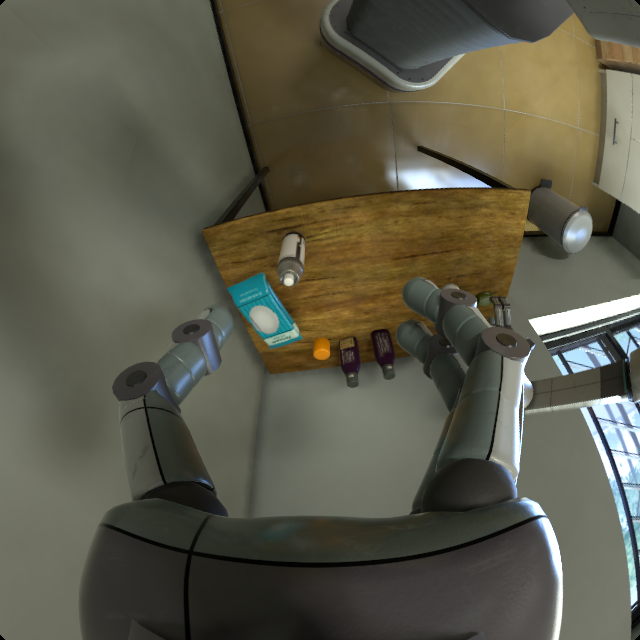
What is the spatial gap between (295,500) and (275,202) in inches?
47.27

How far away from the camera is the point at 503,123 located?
2.805 feet

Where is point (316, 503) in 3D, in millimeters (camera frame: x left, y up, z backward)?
(8, -443, -549)

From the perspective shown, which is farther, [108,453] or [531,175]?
[531,175]

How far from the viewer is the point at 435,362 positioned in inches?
4.15

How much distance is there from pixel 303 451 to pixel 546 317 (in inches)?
40.13

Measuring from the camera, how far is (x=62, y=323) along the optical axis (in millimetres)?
204

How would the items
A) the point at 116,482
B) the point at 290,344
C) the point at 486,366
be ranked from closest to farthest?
the point at 486,366
the point at 116,482
the point at 290,344

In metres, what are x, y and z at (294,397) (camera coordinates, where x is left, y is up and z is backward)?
(0.077, -0.234, -0.792)

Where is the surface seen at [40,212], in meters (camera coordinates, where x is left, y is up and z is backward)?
(0.309, 0.119, -0.165)

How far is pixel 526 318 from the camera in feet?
2.698

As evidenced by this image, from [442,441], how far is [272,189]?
4.225 ft

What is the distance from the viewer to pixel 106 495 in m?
0.204

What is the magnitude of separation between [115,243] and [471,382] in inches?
16.84

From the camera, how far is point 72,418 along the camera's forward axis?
0.195 metres

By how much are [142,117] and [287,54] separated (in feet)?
2.737

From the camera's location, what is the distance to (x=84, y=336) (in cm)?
23.7

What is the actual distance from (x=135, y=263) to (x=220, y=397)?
347 millimetres

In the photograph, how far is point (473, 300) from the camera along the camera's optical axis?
95 mm

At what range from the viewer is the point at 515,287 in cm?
95.2

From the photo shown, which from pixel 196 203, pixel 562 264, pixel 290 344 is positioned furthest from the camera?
pixel 562 264

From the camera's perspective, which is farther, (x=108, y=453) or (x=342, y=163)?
(x=342, y=163)
